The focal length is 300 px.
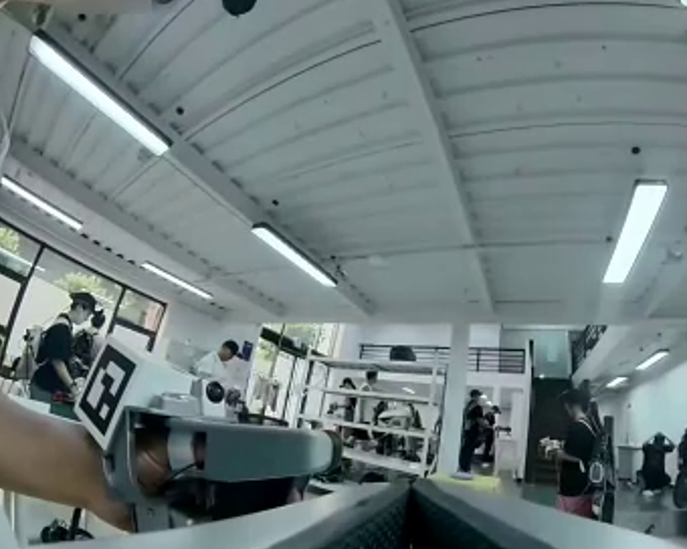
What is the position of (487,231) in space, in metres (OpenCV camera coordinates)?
(1.318, -0.440, 2.647)

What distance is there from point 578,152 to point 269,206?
2.75 metres

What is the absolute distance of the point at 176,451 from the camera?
0.17 meters

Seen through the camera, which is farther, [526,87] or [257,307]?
[257,307]

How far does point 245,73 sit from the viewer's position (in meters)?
1.93

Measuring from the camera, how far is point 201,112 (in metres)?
2.27

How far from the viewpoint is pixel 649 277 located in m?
2.32

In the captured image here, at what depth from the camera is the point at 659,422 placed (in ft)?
9.88

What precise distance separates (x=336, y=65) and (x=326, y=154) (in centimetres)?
73.5

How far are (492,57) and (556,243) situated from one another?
5.958 ft

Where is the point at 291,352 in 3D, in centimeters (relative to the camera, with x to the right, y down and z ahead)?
(-93.8, 135.0, 535.4)

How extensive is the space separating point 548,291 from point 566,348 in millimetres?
1787

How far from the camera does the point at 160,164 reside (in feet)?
9.34

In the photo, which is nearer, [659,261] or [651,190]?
[651,190]

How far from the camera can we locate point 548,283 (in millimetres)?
3071

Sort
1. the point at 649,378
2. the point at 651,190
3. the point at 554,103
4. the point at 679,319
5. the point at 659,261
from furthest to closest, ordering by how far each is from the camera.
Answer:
the point at 649,378
the point at 679,319
the point at 659,261
the point at 554,103
the point at 651,190

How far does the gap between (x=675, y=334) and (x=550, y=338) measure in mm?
2136

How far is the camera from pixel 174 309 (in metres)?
5.70

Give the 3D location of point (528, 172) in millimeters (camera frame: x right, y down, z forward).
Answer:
(1301, -796, 1958)

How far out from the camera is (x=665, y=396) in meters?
3.08

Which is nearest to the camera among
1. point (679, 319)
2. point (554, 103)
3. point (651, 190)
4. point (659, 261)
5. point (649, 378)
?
point (651, 190)

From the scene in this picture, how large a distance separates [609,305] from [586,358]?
1.37m

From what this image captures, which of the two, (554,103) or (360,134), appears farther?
(360,134)
